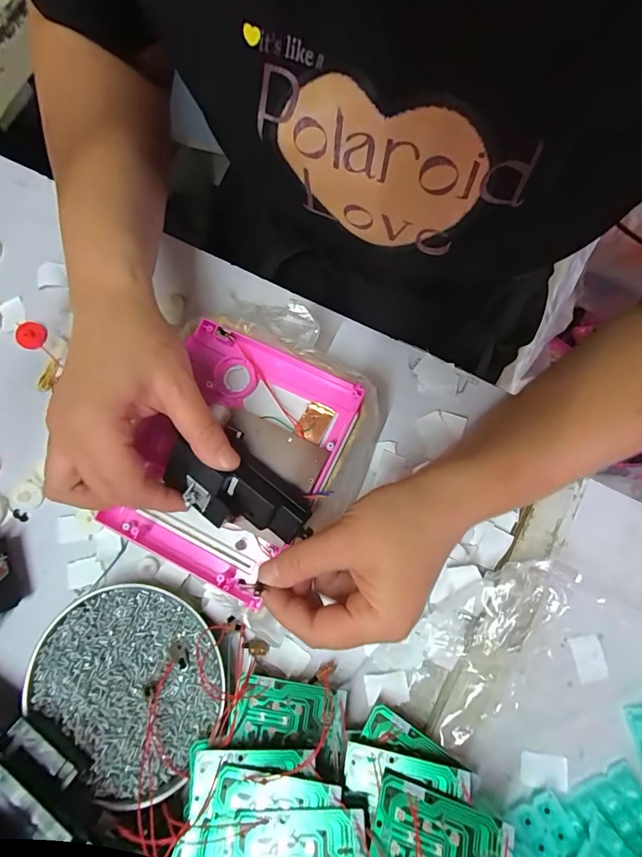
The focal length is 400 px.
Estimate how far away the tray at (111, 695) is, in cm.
27.9
